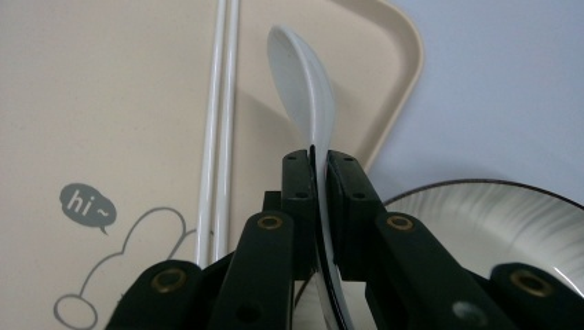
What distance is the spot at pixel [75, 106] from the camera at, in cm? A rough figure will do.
16 cm
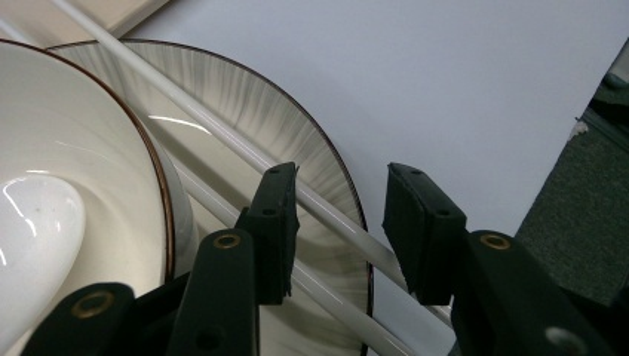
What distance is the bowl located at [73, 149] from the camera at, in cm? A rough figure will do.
10 cm
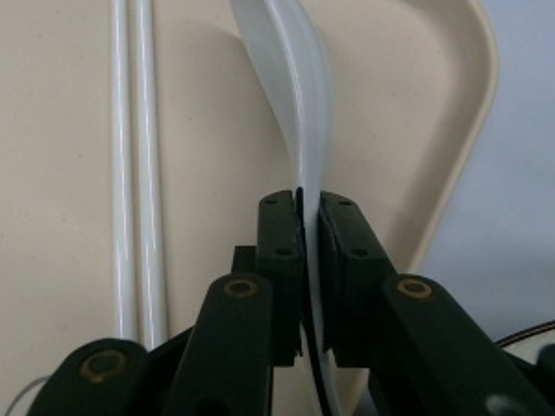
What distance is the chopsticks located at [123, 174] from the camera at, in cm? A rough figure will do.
12 cm
